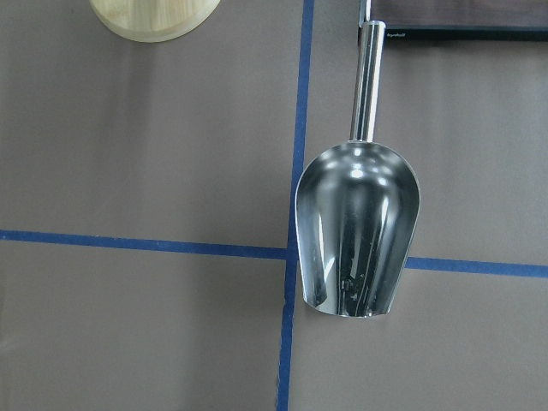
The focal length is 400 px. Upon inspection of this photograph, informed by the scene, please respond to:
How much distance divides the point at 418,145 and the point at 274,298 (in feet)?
0.611

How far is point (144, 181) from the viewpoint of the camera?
381 mm

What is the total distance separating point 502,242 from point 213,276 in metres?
0.252

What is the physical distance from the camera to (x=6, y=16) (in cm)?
42.1

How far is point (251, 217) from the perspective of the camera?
364 millimetres

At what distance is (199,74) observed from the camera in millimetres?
385

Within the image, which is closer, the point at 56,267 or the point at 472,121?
the point at 472,121

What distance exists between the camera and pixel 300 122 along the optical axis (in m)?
0.367

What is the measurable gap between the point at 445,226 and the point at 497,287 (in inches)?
2.55

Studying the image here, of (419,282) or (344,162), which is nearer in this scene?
(344,162)

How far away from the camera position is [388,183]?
0.307 metres

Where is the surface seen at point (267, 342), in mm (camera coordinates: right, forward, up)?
(-7, 350, -122)

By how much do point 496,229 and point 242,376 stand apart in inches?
9.95

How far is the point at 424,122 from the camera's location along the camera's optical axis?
1.155 ft

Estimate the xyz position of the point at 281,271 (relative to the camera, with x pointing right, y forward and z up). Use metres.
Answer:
(0.006, 0.355, -0.060)

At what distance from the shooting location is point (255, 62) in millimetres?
378

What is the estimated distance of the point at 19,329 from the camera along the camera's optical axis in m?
0.382

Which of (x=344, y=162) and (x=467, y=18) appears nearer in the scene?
(x=344, y=162)

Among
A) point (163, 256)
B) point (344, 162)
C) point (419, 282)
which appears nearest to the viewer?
point (344, 162)

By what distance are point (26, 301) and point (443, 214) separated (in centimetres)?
39.9

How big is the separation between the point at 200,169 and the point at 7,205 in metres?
0.203

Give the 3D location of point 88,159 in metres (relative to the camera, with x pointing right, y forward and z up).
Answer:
(-0.184, 0.391, 0.044)

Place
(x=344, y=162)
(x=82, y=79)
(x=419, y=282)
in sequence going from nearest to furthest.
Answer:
1. (x=344, y=162)
2. (x=419, y=282)
3. (x=82, y=79)
